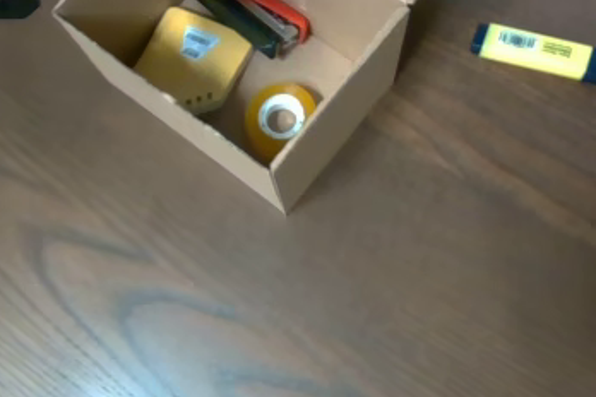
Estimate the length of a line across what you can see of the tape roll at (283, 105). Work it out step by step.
Real size ≈ 5.8 cm
Edge pixels: (250, 141), (304, 87)
Size in the image = sqrt((304 - 250)^2 + (141 - 87)^2) = 76 px
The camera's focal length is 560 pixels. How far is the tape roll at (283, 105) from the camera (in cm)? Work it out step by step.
Distance from the camera = focal length * real size / size in the image = 560 * 5.8 / 76 = 42.7 cm
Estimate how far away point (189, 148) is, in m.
0.448
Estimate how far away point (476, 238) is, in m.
0.407
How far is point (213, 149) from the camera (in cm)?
39.8
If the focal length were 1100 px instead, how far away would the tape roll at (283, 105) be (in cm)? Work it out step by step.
Distance from the camera = focal length * real size / size in the image = 1100 * 5.8 / 76 = 83.9 cm
